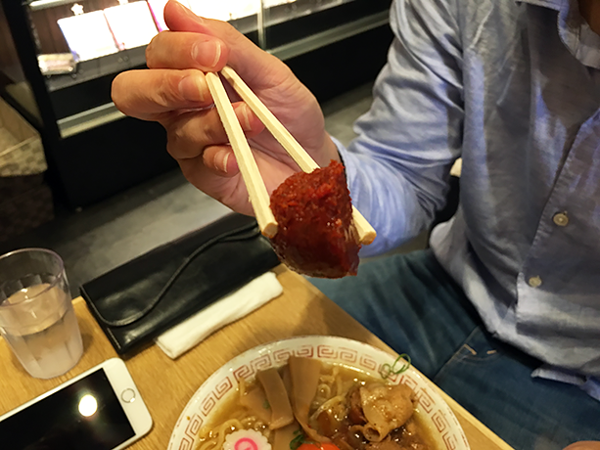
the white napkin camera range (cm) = 59.6
